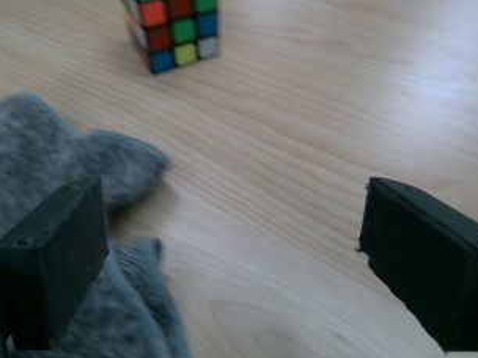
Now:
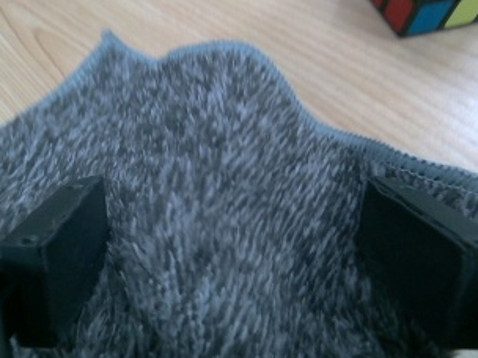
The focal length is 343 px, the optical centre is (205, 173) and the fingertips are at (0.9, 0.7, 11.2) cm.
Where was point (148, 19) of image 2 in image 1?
out of view
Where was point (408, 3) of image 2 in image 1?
[146, 55]
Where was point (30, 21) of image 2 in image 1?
out of view
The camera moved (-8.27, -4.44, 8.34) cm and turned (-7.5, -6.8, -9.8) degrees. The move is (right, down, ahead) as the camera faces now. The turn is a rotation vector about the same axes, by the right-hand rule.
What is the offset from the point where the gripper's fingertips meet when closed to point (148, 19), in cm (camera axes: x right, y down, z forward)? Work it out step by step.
In image 1: out of view, so can't triangulate
Estimated depth ≈ 17.0 cm
Right of the camera = (x - centre x) * depth / focal length = (148 - 205) * 17.0 / 343 = -2.8 cm
Down from the camera = (y - centre y) * depth / focal length = (19 - 173) * 17.0 / 343 = -7.6 cm
From the fingertips = (right, down, depth) - fingertips = (-2.8, -7.6, 17.0) - (0.9, 0.7, 11.2) = (-3.7, -8.3, 5.8) cm
Would closing now pinch that exact spot? no
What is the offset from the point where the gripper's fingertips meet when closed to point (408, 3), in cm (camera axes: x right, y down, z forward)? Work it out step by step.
In image 1: (146, 55)
Lens distortion: small
With the camera's turn undone = (146, 55) rotated by (7.5, 6.8, 9.8) degrees = (211, -2)
Parallax in x = 211 - 408 = -197 px
Pixels from centre = 211 - 205 = 6 px
Depth = (focal length * move right - pixels from centre * move ahead) / parallax = (343 * (-8.27) - 6 * 8.34) / (-197) = (-2836.61 - 50.04) / (-197) = -2886.65 / (-197) = 14.7 cm
Right of the camera ≈ 8.8 cm
Down from the camera ≈ -7.4 cm
From the fingertips = (right, down, depth) - fingertips = (8.8, -7.4, 14.7) - (0.9, 0.7, 11.2) = (7.9, -8.1, 3.5) cm
Would closing now pinch that exact spot? no
